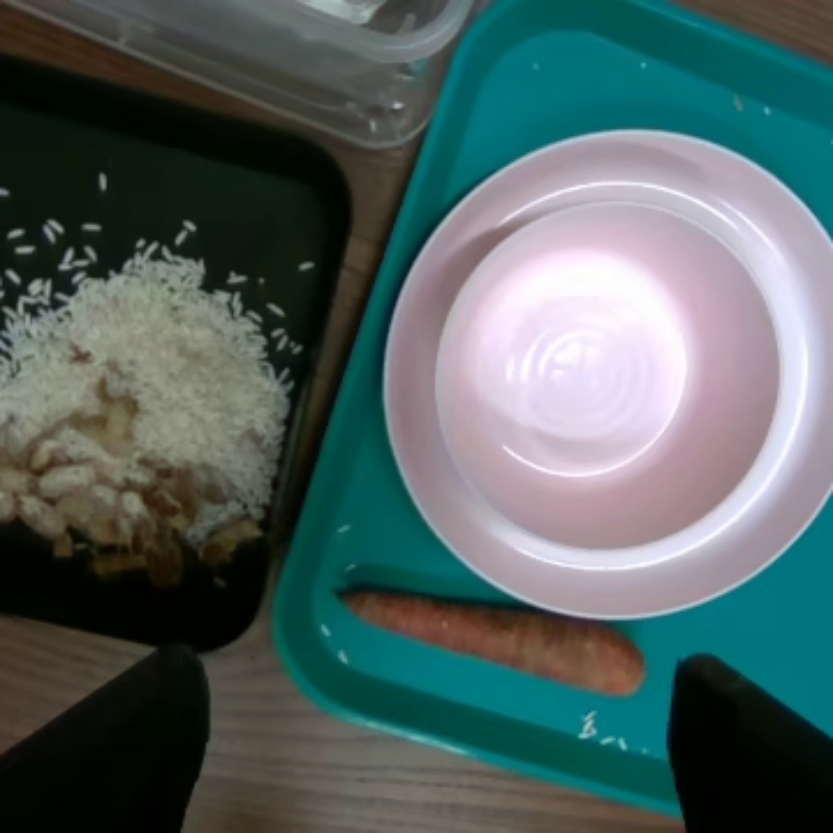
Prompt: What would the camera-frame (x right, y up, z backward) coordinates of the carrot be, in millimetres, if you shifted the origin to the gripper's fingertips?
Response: (23, -56, -202)

